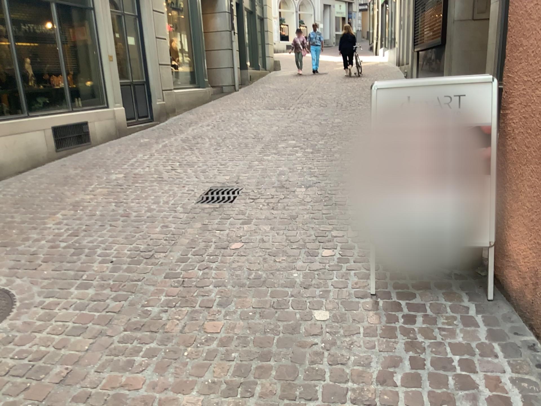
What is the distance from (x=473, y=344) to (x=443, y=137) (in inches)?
41.2

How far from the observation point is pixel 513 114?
2.16 meters

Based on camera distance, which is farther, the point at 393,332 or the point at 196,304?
the point at 196,304

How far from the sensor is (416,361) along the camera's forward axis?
1.97 meters

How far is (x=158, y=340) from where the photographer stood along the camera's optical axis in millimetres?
2287

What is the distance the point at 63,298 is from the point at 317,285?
1540mm

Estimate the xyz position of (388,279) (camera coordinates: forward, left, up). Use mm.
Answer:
(2619, -719, -443)

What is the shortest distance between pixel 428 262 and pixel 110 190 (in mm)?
3262

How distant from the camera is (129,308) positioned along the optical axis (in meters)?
2.58

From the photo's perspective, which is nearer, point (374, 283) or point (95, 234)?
point (374, 283)

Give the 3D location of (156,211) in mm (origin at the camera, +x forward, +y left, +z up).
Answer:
(4000, 978, -74)

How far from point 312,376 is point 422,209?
1073 millimetres

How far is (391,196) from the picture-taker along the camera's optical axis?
2.45 metres

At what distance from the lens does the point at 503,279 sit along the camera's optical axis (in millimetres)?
2311

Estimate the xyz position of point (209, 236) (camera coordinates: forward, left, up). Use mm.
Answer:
(3420, 433, -256)

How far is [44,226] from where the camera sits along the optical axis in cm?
382

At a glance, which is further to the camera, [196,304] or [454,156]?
[196,304]

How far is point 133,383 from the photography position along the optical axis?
2.01 meters

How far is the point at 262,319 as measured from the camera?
2.37 m

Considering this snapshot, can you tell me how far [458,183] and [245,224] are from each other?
173cm

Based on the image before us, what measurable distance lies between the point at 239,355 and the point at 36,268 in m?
1.79

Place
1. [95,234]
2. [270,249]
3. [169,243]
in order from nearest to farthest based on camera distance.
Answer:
[270,249] → [169,243] → [95,234]

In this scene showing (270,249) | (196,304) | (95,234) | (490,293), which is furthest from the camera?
(95,234)
